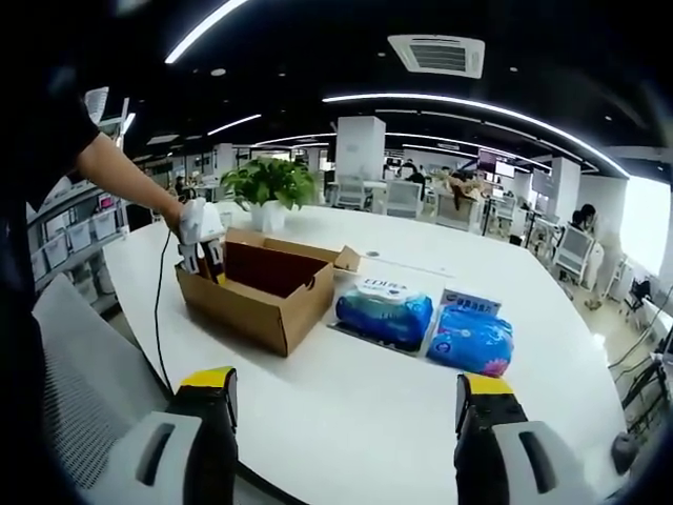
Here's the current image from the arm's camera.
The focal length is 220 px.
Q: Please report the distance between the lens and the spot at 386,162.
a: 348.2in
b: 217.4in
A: b
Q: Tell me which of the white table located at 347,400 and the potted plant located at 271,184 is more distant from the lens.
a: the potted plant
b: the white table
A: a
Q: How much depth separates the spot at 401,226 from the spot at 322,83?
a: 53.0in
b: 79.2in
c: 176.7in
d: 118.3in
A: b
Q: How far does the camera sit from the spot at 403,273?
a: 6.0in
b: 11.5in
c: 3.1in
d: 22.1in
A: d
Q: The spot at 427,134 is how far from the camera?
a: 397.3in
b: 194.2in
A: b
